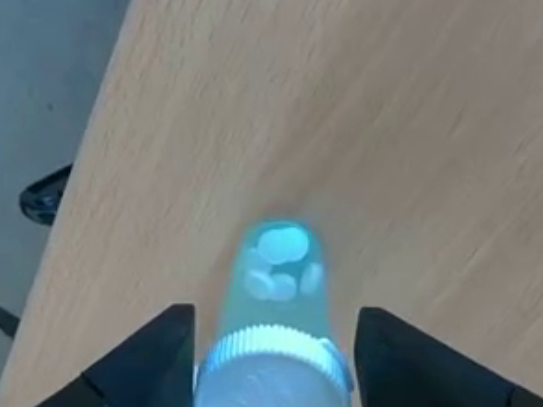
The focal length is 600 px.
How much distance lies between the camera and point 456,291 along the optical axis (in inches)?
5.79

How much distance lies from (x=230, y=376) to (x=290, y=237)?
57mm

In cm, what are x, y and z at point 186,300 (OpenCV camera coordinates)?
(-2.4, 2.8, 16.7)

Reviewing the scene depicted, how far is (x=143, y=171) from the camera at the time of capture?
0.157 metres

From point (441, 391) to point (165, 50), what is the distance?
0.105 m

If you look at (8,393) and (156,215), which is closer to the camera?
(156,215)

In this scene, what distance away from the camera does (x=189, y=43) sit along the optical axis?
143 mm

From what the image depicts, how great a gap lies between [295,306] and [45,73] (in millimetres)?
1259

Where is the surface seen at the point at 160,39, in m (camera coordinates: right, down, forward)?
(-0.027, -0.039, 0.144)

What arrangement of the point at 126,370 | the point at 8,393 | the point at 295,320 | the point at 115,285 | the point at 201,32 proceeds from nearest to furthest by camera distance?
the point at 126,370, the point at 295,320, the point at 201,32, the point at 115,285, the point at 8,393

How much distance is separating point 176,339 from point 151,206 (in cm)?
7.8

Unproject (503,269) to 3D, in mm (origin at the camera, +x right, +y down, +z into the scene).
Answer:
(53, 15, 143)

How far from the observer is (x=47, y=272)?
17.8 cm

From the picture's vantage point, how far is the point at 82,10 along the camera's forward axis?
118.7cm

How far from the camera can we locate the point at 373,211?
0.146 metres

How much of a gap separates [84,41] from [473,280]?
119.8cm

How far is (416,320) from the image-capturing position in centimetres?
15.2

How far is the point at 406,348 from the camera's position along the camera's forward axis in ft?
0.275

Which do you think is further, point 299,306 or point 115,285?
point 115,285

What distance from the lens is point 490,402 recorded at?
6.8 cm

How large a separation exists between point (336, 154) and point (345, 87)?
0.016 m

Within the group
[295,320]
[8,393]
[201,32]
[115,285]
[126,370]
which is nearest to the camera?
[126,370]

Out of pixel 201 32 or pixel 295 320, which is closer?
pixel 295 320
